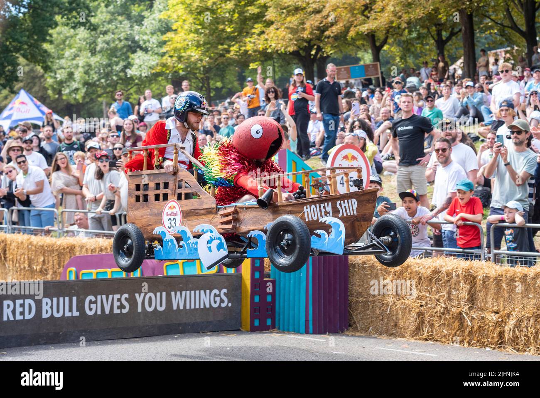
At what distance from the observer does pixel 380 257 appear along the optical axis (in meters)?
6.93

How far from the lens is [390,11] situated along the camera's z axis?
26.3 meters

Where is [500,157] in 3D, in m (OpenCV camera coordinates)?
(3.38, -0.60, 10.68)

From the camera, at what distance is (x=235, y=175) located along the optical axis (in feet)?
24.2

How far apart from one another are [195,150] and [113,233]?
565cm

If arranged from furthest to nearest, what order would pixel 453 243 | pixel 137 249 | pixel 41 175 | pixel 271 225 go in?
pixel 41 175 > pixel 453 243 > pixel 137 249 > pixel 271 225

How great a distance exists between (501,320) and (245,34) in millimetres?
31959

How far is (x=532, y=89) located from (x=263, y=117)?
1084cm

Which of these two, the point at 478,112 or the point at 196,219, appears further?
the point at 478,112

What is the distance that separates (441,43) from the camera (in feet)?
108

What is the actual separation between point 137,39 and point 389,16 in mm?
27546

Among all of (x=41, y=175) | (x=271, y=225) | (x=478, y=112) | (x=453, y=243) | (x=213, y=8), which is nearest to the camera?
(x=271, y=225)

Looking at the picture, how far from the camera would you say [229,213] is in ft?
23.4

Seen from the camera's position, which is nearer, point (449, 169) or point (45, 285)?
point (45, 285)

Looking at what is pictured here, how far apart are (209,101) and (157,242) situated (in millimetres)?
40495

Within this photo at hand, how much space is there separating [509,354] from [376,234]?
2659 mm

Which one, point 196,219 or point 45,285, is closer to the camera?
point 196,219

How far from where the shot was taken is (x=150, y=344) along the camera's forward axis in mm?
9250

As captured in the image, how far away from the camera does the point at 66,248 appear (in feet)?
44.4

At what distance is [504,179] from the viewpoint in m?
10.6

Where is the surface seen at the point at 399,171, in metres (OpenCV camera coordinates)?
(2.26, -0.48, 12.70)

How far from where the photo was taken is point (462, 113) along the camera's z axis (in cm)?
1920

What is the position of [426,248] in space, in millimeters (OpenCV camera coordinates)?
(2121, 674, 9859)
